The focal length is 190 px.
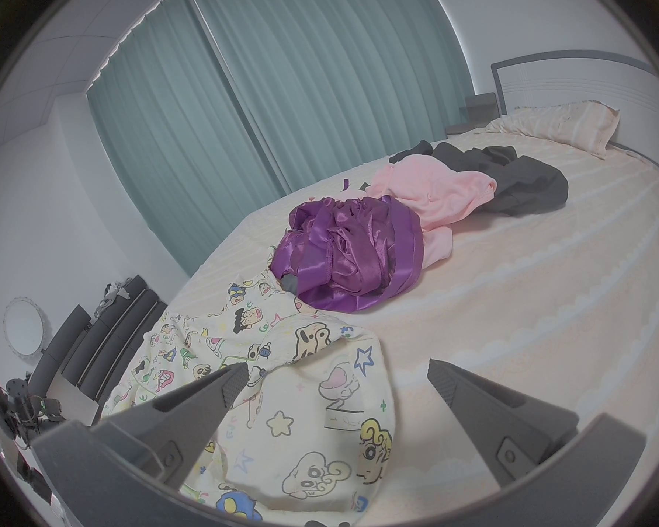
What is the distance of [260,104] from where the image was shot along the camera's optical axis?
1.08 meters

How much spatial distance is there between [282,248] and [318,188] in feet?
2.26

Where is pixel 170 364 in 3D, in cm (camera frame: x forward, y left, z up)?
(25.4, 28.6, -17.8)

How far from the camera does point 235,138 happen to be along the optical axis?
4.028 feet

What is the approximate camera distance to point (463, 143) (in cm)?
64.3

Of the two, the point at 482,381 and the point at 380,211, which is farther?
the point at 380,211

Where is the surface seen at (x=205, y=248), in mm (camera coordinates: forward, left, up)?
(1796, 1307, 169)

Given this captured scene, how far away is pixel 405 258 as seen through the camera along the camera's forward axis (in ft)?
0.64

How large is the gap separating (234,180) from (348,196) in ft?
4.72

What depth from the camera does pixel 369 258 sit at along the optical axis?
198 mm

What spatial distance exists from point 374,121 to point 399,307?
1.47 meters

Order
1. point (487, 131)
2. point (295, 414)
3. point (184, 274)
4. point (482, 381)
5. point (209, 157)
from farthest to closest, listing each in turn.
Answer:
point (184, 274) > point (209, 157) > point (487, 131) > point (295, 414) > point (482, 381)

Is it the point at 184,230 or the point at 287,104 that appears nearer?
the point at 287,104

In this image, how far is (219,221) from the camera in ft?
5.39

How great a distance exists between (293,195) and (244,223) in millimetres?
322

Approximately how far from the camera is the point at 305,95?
107.0cm

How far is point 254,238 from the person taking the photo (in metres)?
0.64

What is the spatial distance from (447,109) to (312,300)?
1.81m

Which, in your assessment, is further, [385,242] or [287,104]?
[287,104]

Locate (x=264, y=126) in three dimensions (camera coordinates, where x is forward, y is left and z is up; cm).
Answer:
(117.4, 47.0, 99.7)

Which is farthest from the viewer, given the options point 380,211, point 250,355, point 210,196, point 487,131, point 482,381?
point 210,196

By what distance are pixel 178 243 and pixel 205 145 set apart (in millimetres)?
1085

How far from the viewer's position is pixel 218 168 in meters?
1.36
